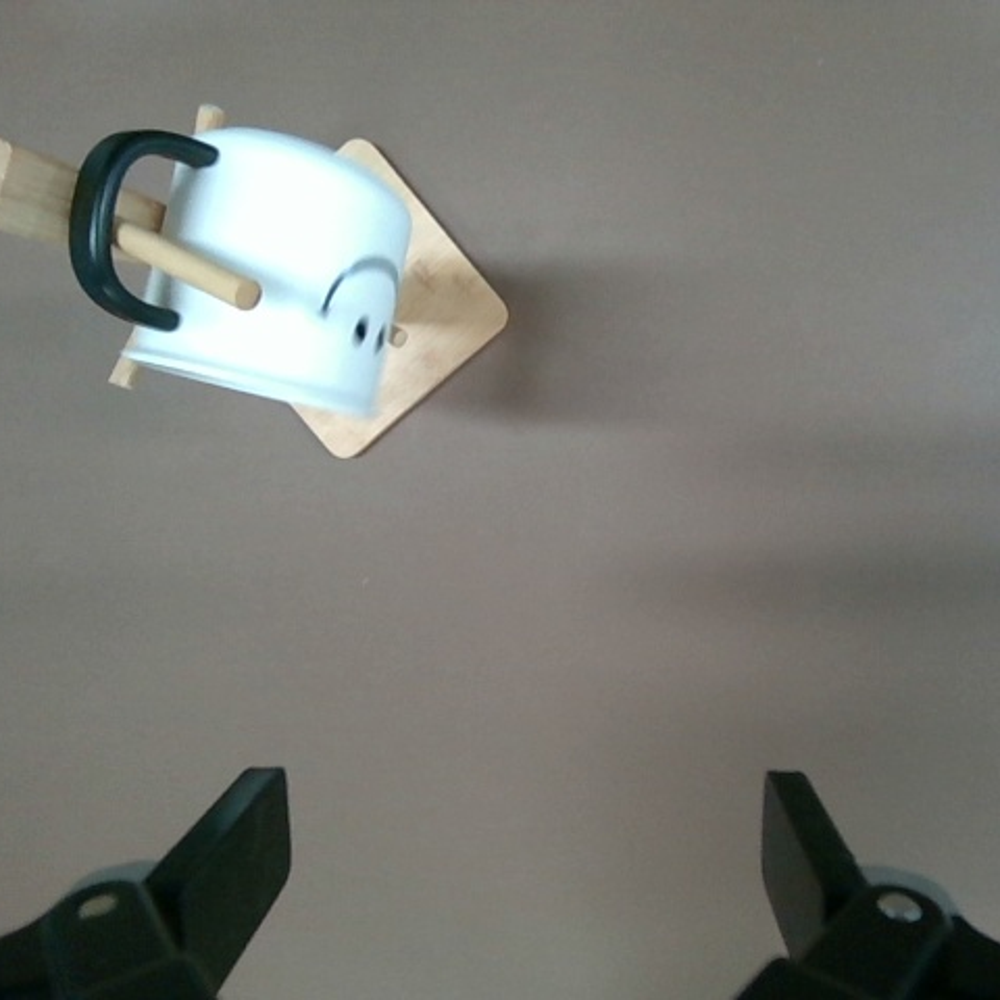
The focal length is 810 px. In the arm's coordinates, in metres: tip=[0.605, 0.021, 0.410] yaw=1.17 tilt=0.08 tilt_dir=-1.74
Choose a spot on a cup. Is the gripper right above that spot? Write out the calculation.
Cup: pixel (280, 263)
Spot straight below the gripper: (607, 533)
Gap right in the picture ≈ -0.098 m
Gap up in the picture ≈ 0.136 m
Picture right, in the arm's axes = (cos(yaw), sin(yaw)) = (cos(1.17), sin(1.17)) = (0.390, 0.921)
Picture up, in the arm's axes = (-sin(yaw), cos(yaw)) = (-0.921, 0.390)
Move = gap right · picture right + gap up · picture up = -0.098 · (0.390, 0.921) + 0.136 · (-0.921, 0.390) = (-0.163, -0.037) m
New position = tip + move = (0.605, 0.021) + (-0.163, -0.037) = (0.442, -0.016) m
Distance to move = √((-0.163)² + (-0.037)²) = 0.167 m
Lined up (within 0.02 m)? 0.167 ≥ 0.02, so no
